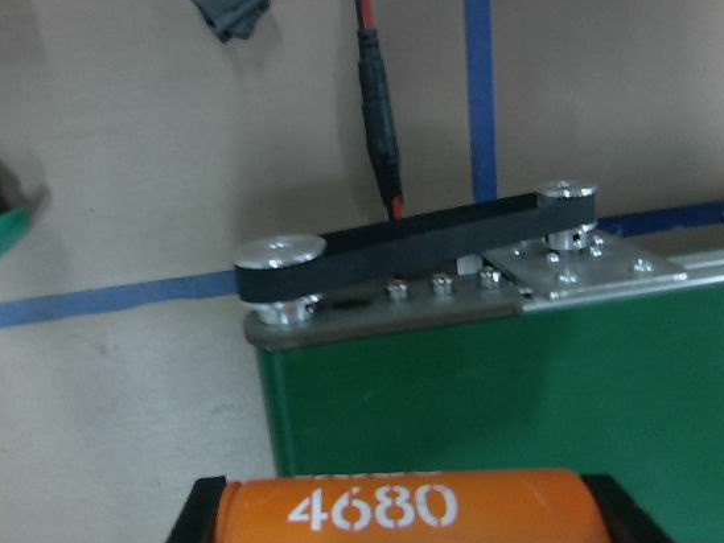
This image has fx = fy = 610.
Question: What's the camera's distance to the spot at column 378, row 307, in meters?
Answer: 0.182 meters

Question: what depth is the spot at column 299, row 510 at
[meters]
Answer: 0.125 meters

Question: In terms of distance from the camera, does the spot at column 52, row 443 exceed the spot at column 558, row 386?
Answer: yes

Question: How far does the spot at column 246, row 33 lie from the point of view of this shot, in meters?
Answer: 0.209 meters

